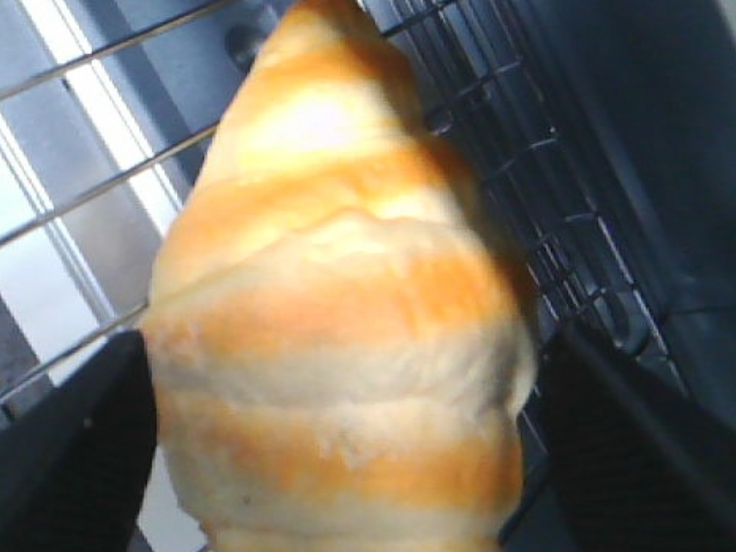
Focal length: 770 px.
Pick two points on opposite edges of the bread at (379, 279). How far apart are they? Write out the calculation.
Real span ~ 6.4 cm
Edge pixels: (152, 279), (527, 279)
Span in pixels = 527 - 152 = 375 px
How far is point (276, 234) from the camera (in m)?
0.12
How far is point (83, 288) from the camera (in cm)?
17.3
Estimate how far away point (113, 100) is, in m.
0.19
